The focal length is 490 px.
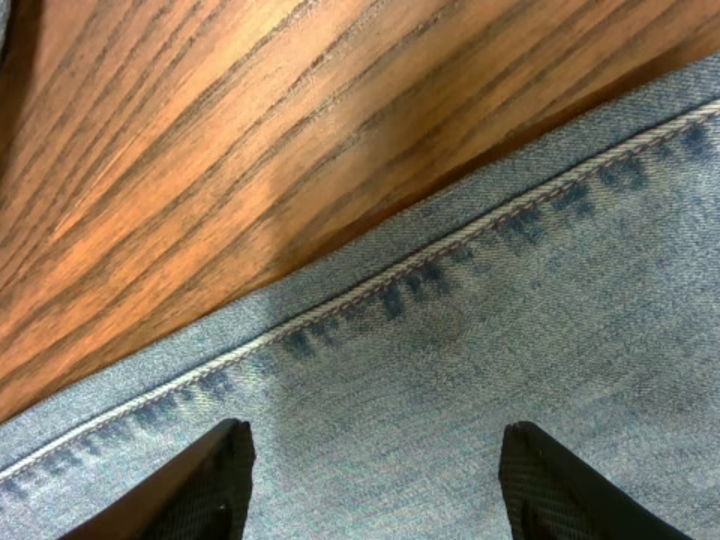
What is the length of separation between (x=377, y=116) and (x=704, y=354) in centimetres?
9.7

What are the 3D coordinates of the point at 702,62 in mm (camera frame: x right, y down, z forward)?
(66, -40, 91)

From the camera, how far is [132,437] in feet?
0.48

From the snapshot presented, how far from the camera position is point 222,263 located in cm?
12.1

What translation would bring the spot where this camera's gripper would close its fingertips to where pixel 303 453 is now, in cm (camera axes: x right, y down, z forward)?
(-1.9, 1.8, 4.6)

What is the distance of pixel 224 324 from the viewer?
0.13m

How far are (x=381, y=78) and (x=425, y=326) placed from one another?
58mm

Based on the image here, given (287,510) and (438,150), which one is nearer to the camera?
(438,150)

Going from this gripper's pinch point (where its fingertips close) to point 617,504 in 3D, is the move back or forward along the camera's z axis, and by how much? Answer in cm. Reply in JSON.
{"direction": "back", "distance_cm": 3.5}

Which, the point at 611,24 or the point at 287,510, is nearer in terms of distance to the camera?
the point at 611,24

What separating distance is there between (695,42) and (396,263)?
74mm

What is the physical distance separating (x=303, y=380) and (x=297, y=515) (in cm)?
5.1

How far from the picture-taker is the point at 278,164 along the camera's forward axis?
0.358 ft

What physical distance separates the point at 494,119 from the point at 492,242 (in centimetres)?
2.7

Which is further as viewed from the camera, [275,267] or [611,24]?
[275,267]

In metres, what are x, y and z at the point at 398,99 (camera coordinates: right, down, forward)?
(0.008, -0.035, 0.101)

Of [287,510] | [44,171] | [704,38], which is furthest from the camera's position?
[287,510]

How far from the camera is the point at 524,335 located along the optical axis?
0.388ft

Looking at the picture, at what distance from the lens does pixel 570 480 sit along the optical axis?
66 millimetres

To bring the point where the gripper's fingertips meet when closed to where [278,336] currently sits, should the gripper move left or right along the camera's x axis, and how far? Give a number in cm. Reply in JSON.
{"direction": "left", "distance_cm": 2.4}

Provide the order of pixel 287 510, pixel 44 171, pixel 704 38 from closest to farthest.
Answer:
pixel 704 38 → pixel 44 171 → pixel 287 510

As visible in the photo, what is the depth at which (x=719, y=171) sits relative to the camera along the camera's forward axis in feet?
0.32

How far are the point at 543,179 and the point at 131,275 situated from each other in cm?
10.2

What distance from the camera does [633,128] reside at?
0.317ft

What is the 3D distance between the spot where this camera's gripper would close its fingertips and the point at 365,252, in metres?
0.04

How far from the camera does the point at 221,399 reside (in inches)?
5.37

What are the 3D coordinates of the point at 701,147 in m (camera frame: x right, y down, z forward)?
(0.070, -0.025, 0.097)
